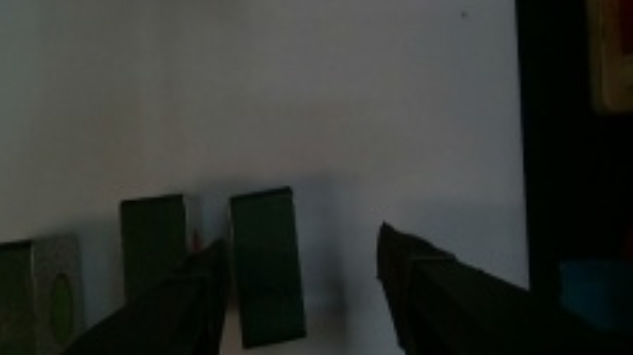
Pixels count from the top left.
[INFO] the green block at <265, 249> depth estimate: 145 millimeters.
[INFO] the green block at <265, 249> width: 21 millimeters.
